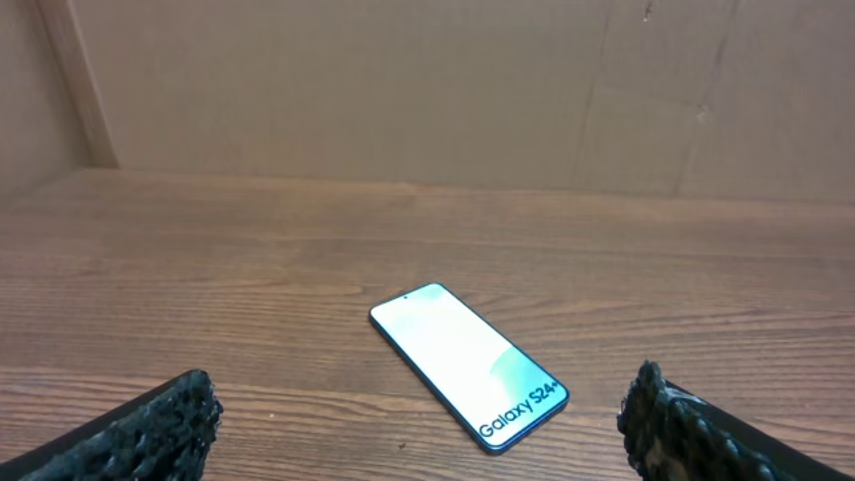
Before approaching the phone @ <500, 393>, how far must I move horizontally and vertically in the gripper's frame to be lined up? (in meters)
Right 0.049 meters, down 0.150 meters
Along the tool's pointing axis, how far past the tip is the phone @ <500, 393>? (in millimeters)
149 millimeters
